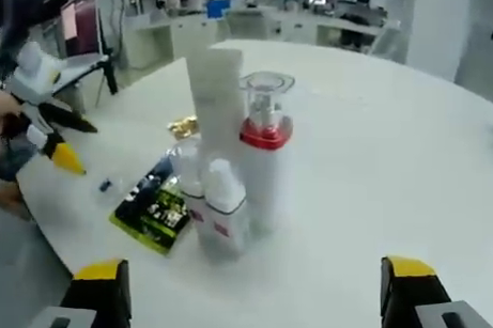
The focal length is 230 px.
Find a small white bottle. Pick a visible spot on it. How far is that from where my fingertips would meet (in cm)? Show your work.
Where the fingertips would meet: pixel (274, 254), depth: about 12.8 cm
Small white bottle: pixel (224, 188), depth: about 16.7 cm
Forward = object depth - fingertip depth = 16.7 - 12.8 = 3.9 cm
Right of the fingertips: about -3.5 cm
Down from the fingertips: about -3.6 cm
Total distance = sqrt(forward^2 + right^2 + down^2) = sqrt(3.9^2 + (-3.5)^2 + (-3.6)^2) = 6.4 cm
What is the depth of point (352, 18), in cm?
245.4
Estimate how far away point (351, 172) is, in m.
0.320
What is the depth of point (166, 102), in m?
0.527
